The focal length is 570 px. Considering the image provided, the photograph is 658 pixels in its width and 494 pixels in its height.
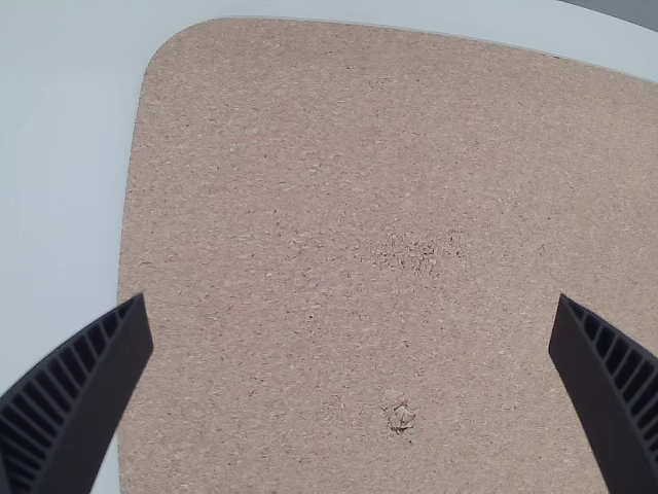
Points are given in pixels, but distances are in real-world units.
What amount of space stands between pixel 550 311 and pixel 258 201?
14.2 cm

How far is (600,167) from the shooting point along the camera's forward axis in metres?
0.27

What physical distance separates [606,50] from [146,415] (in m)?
0.32

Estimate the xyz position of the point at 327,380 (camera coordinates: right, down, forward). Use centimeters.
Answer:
(-1.1, 5.0, 22.7)

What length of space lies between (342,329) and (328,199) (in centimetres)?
5.6

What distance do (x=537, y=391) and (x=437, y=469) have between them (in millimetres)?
58

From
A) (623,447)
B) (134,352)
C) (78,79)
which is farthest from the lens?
(78,79)

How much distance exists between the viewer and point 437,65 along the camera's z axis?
26.8 centimetres

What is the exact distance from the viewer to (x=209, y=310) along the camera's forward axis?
0.738ft

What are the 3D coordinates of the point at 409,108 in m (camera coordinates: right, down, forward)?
(0.026, -0.070, 0.260)

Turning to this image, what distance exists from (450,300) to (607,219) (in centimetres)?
10.0

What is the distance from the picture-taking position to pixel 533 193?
0.26 meters

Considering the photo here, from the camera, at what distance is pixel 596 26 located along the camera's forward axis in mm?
301

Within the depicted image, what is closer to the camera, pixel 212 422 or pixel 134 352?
pixel 134 352

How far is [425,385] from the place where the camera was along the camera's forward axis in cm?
23.3

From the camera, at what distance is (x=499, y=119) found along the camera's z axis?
267mm

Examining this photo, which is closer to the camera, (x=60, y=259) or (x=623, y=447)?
(x=623, y=447)

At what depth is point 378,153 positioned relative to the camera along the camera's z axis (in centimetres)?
25.2

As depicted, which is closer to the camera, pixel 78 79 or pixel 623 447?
pixel 623 447

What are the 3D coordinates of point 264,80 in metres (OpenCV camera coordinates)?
(-0.042, -0.082, 0.250)

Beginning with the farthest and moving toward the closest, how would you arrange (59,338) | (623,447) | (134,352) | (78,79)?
1. (78,79)
2. (59,338)
3. (134,352)
4. (623,447)

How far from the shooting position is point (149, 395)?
0.21 metres

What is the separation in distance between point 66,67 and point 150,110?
59 mm
